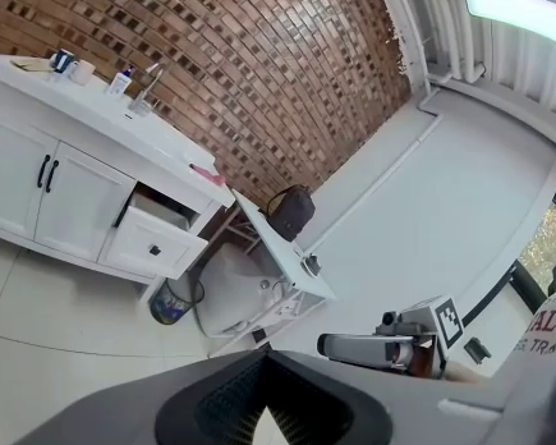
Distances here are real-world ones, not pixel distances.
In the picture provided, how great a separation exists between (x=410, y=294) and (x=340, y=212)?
790 millimetres

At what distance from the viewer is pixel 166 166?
1.950 ft

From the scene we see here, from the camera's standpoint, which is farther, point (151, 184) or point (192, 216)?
point (192, 216)

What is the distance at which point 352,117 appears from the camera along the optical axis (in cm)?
146.8

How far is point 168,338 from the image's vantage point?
0.830 meters

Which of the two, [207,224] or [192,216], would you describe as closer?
[192,216]

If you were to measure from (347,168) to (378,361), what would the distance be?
1735mm

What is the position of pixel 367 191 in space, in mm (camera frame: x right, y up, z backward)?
(690, 254, -1451)

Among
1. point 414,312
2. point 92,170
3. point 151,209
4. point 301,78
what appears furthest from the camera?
point 301,78

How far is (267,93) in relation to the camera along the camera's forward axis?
108.7cm

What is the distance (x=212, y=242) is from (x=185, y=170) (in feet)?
3.039

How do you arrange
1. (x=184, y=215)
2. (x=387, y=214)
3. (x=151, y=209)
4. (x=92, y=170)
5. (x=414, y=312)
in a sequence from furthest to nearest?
1. (x=387, y=214)
2. (x=184, y=215)
3. (x=151, y=209)
4. (x=92, y=170)
5. (x=414, y=312)

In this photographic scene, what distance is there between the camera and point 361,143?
1.681m

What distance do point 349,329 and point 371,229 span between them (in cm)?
70.6

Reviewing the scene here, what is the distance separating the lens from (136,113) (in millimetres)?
759

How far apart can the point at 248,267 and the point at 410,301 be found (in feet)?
3.436

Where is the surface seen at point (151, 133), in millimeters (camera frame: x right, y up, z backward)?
(-572, 433, -770)

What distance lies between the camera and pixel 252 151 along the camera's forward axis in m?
1.264

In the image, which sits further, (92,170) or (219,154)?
(219,154)

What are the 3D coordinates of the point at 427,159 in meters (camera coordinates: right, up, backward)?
(1.153, 0.523, -1.306)

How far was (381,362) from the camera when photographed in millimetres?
155

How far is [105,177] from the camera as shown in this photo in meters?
0.522

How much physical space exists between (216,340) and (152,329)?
0.445 metres
